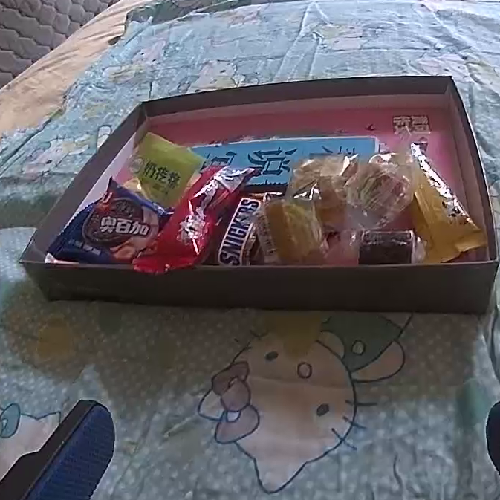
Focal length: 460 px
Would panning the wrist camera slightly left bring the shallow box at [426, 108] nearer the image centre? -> No.
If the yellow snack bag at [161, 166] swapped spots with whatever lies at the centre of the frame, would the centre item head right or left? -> Left.
